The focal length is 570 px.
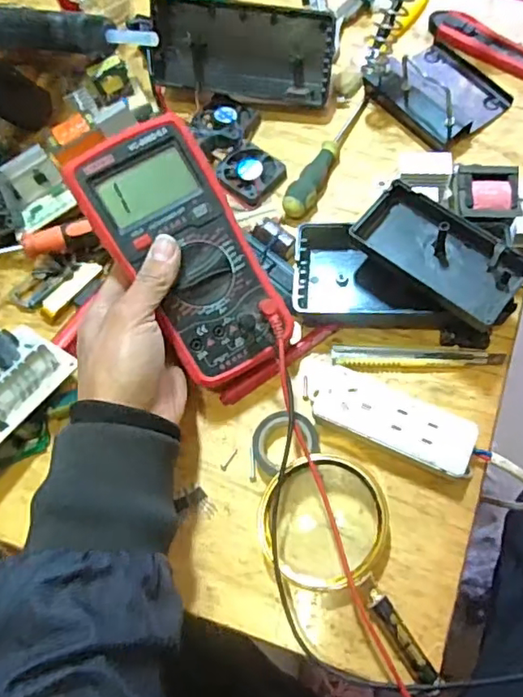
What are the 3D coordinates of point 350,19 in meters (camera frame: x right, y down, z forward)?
(0.094, -0.345, 0.587)

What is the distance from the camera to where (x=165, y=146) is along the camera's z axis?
1.324ft

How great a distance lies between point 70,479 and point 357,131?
1.313 feet

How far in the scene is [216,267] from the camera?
1.367ft

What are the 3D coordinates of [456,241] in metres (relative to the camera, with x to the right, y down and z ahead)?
(0.155, -0.085, 0.439)

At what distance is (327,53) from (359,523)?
41.2 cm

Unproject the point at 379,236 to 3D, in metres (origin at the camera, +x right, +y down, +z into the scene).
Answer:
(0.096, -0.090, 0.450)

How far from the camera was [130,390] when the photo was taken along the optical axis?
365 millimetres

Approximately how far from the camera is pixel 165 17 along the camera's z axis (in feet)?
1.772

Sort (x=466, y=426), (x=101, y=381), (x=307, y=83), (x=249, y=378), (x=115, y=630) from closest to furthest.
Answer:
(x=115, y=630), (x=101, y=381), (x=466, y=426), (x=249, y=378), (x=307, y=83)

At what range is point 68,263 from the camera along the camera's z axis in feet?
1.674

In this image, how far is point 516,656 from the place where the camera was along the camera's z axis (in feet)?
1.697

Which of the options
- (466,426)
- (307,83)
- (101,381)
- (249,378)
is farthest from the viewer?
(307,83)

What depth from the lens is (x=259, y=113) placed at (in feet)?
1.819

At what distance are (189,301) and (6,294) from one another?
202 millimetres

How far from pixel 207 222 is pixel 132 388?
0.428 ft

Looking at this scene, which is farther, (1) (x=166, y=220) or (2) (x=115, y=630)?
(1) (x=166, y=220)

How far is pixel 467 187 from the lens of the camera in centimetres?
44.9

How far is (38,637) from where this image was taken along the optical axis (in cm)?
28.8

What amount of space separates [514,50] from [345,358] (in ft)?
1.177

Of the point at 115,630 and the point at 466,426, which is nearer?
the point at 115,630

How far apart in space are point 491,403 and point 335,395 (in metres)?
0.126

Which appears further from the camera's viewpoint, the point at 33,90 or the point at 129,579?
the point at 33,90
